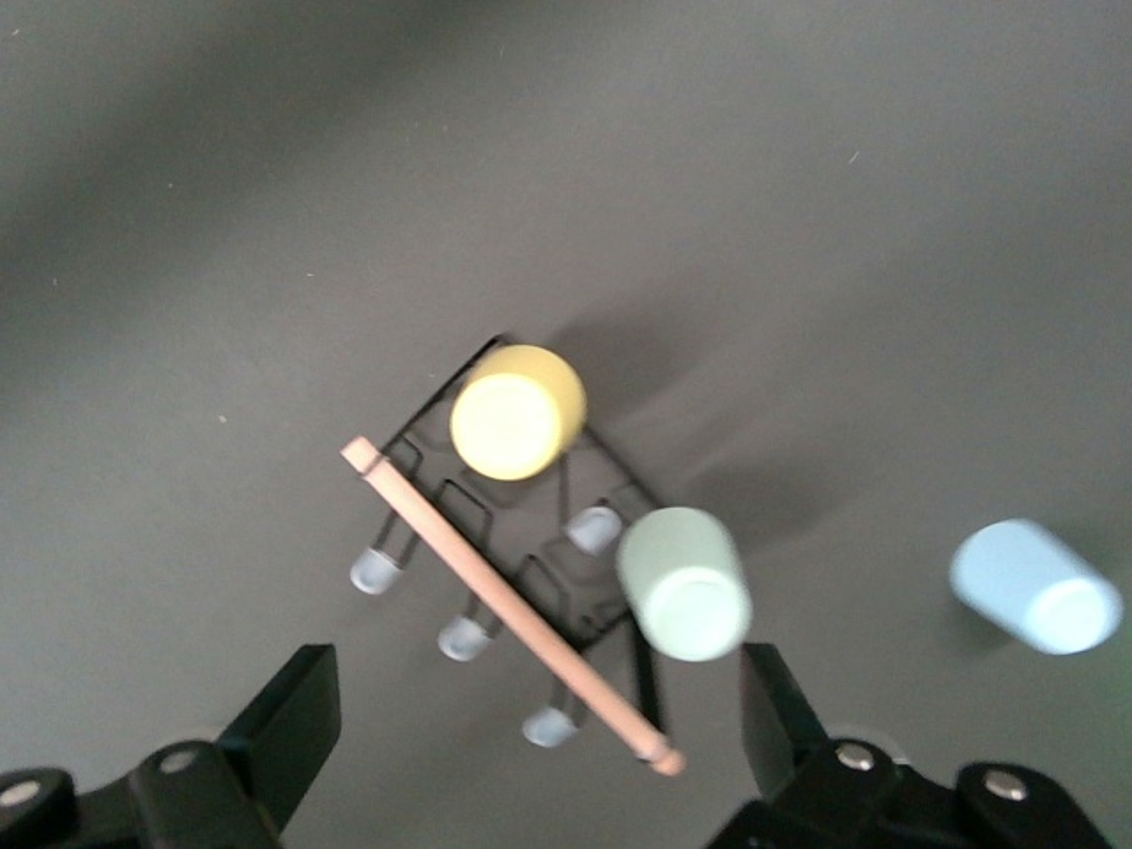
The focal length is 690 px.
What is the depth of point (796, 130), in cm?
46.5
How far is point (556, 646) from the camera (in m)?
0.356
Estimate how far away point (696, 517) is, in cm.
43.8
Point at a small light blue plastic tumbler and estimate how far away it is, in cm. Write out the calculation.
Position in the image: (1035, 589)
Endpoints: (1006, 632), (1067, 547)
Span in pixels = sqrt((1067 - 1006)^2 + (632 - 547)^2) = 105 px
Actual span: about 7.6 cm
Distance from the camera = focal length * actual span / span in pixels = 690 * 7.6 / 105 = 49.9 cm
